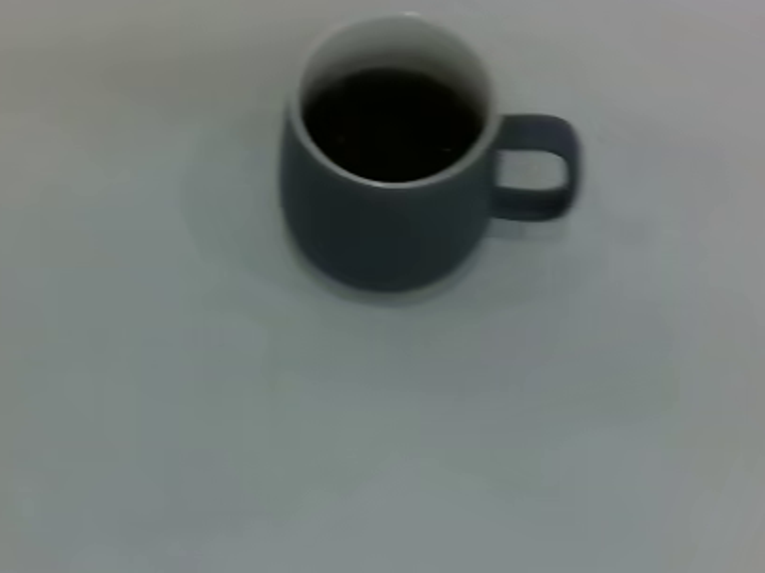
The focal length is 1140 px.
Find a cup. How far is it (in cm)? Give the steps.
Location: (381, 238)
Opposite edges: (350, 25), (468, 250)
Size in pixels = √((468 − 350)² + (250 − 25)²) = 254 px
Actual size ≈ 10.6 cm
Depth = focal length × actual size ÷ size in pixels = 1140 × 10.6 ÷ 254 = 47.6 cm
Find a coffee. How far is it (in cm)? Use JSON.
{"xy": [389, 125], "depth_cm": 49.5}
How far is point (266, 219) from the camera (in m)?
0.52
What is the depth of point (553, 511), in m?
0.48
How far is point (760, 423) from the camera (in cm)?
49.2
